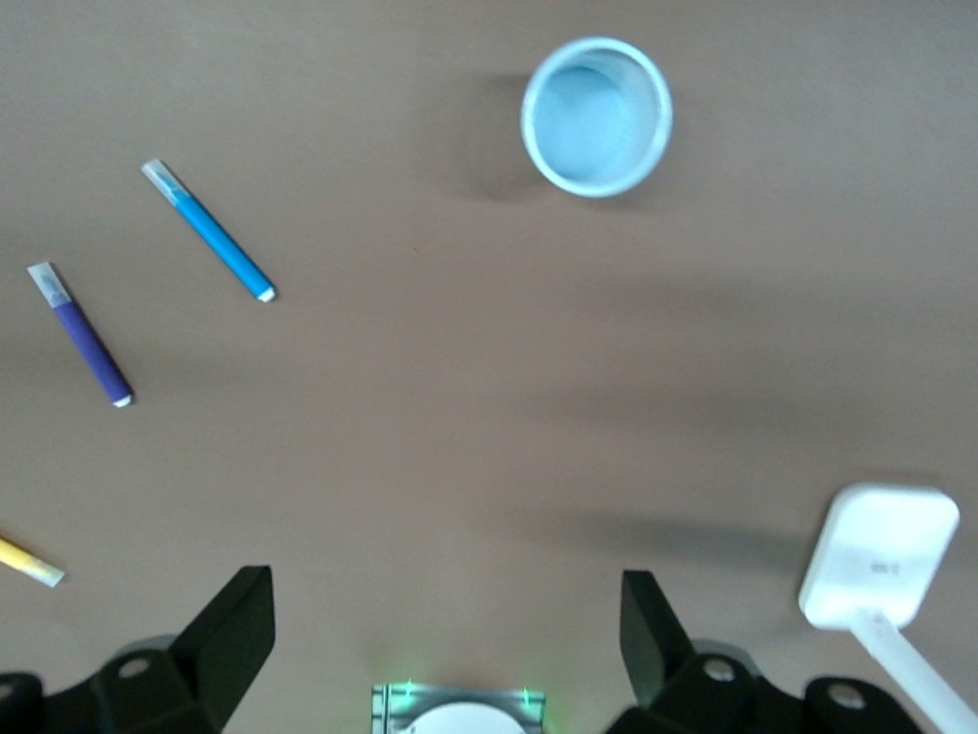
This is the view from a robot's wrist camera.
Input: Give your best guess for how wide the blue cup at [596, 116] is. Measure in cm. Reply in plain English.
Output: Edge to edge, the blue cup at [596, 116] spans 9.5 cm.
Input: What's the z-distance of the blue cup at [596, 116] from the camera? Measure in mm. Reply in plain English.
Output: The depth of the blue cup at [596, 116] is 445 mm.
